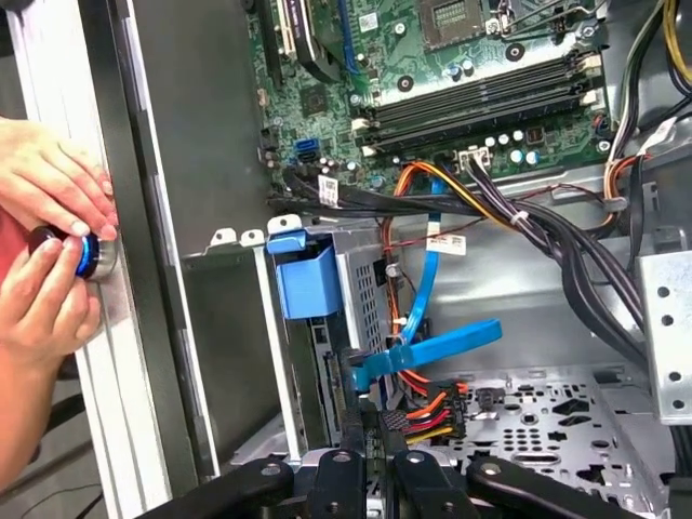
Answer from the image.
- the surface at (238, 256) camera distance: 297 millimeters
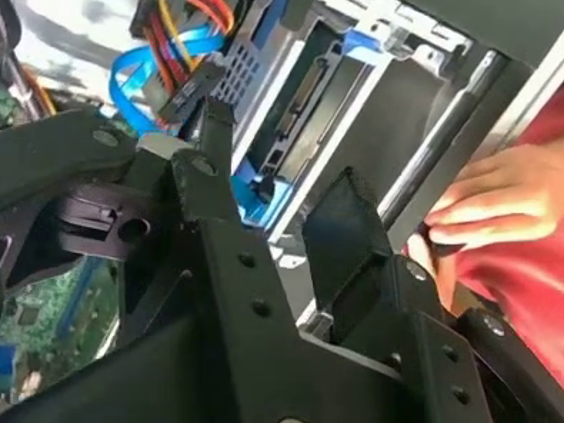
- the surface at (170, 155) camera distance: 117 millimeters
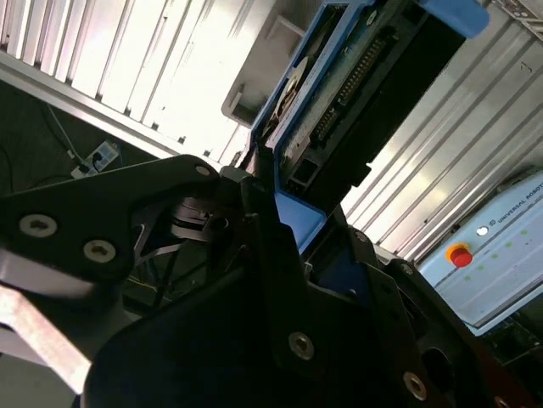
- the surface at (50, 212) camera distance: 69 millimeters
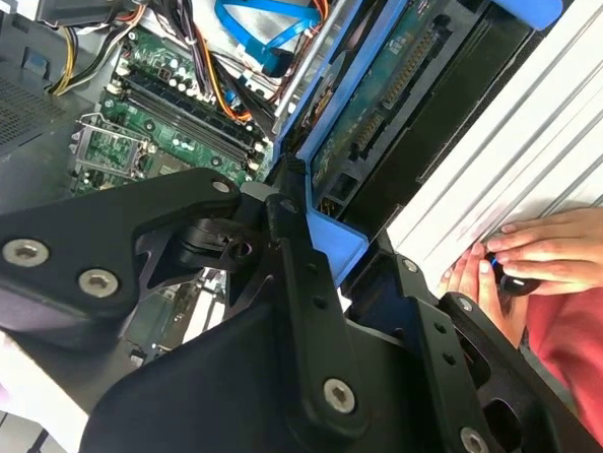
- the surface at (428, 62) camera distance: 104 millimeters
